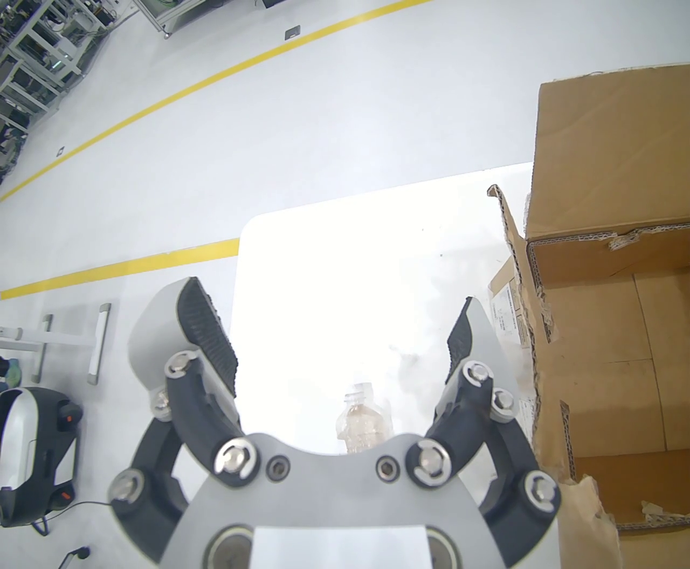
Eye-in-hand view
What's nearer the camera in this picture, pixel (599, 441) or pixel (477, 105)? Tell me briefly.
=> Pixel (599, 441), it seems.
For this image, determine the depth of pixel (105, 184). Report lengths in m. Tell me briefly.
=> Looks like 1.92 meters.
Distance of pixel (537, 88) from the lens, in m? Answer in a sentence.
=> Pixel (537, 88) sits about 1.06 meters away.
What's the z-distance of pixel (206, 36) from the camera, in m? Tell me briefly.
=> Around 2.04 meters.
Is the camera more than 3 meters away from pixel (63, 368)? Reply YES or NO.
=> NO
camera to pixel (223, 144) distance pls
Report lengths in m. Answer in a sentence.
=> The camera is 1.59 meters from pixel (223, 144).
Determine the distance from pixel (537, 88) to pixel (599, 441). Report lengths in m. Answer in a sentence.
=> My estimate is 1.45 meters.
